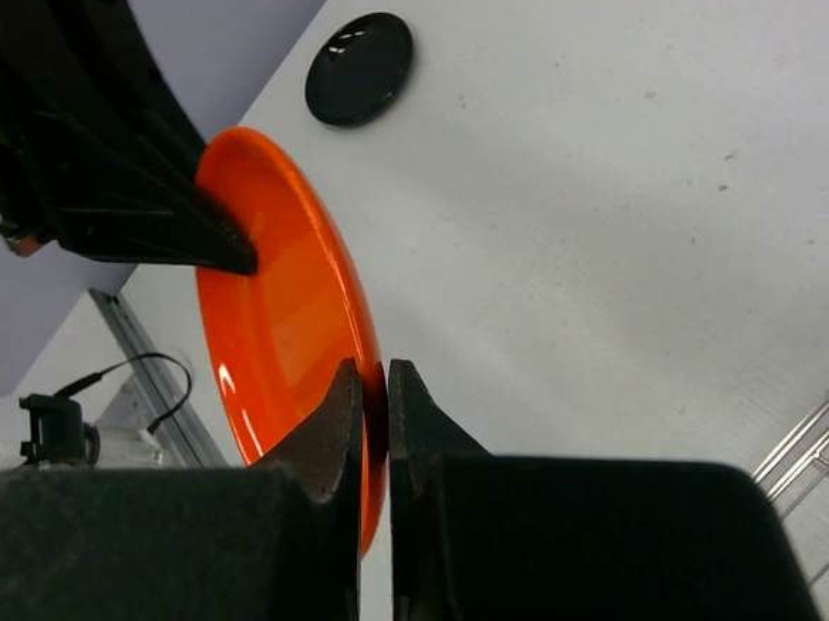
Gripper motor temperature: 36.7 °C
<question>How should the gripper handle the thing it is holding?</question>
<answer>Grip the rim firmly but gently.</answer>
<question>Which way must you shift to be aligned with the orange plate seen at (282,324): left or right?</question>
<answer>left</answer>
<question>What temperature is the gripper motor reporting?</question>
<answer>The gripper motor is reporting 36.7 °C.</answer>
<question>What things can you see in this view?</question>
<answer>Orange plate, black dish, robot grippers, metal wire rack, white table, black cable</answer>
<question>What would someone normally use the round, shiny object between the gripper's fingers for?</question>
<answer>It is normally used for holding or serving food.</answer>
